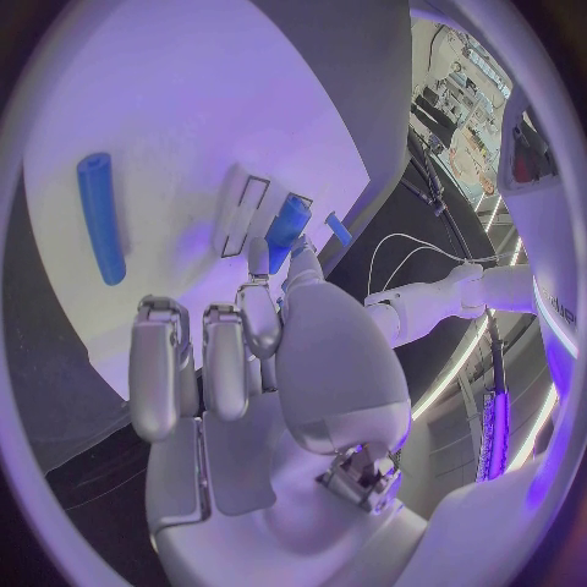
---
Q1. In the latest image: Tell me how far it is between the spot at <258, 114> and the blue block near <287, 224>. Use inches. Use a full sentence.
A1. From the spot at <258, 114> to the blue block near <287, 224> it is 2.7 inches.

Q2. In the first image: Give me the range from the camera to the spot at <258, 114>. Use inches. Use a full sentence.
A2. The distance between the lens and the spot at <258, 114> is 2.8 inches.

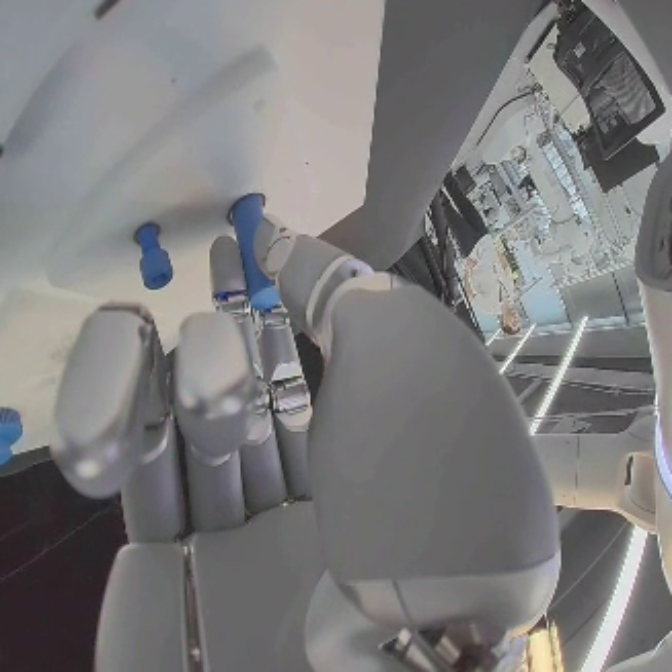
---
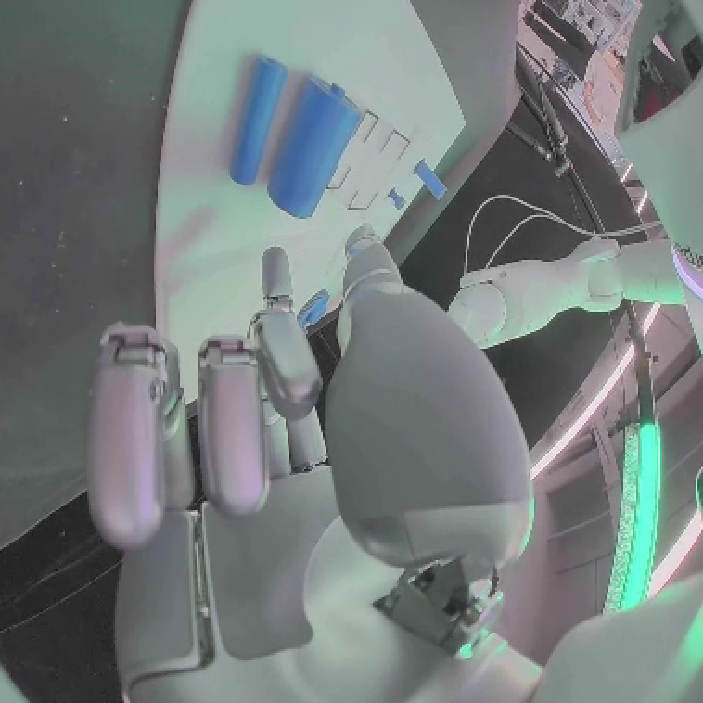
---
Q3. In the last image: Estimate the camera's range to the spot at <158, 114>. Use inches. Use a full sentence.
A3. The range from the camera to the spot at <158, 114> is 2.5 inches.

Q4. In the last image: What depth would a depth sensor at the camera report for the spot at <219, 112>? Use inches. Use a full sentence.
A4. Measured from the camera, the spot at <219, 112> is 3.1 inches away.

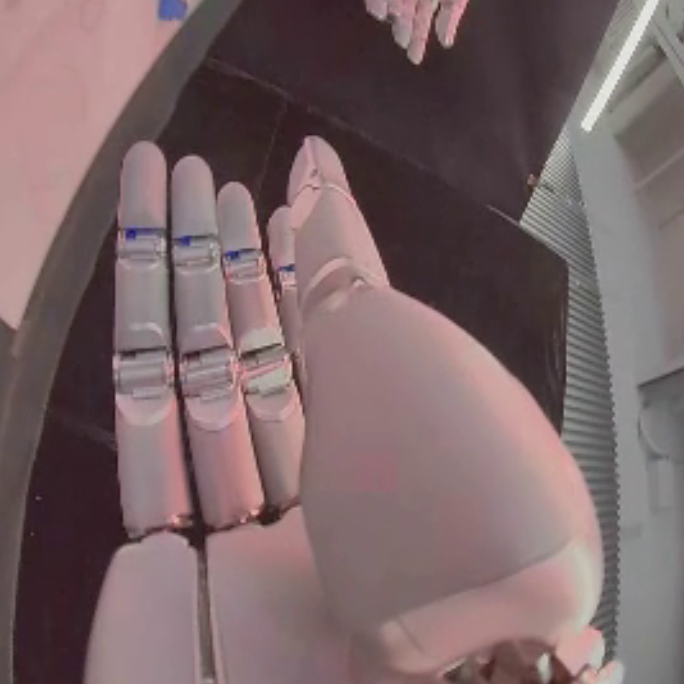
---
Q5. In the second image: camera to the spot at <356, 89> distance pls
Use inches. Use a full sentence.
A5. The distance from the camera to the spot at <356, 89> is 4.5 inches.

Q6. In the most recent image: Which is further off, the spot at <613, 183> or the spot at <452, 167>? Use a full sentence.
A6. When the spot at <613, 183> and the spot at <452, 167> are compared by camera distance, the farther is the spot at <613, 183>.

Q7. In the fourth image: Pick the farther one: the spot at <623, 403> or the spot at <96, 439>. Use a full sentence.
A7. Of the spot at <623, 403> and the spot at <96, 439>, the one sitting further away is the spot at <623, 403>.

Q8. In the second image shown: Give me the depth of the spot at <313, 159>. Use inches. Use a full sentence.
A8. The camera sees the spot at <313, 159> at a depth of 5.6 inches.

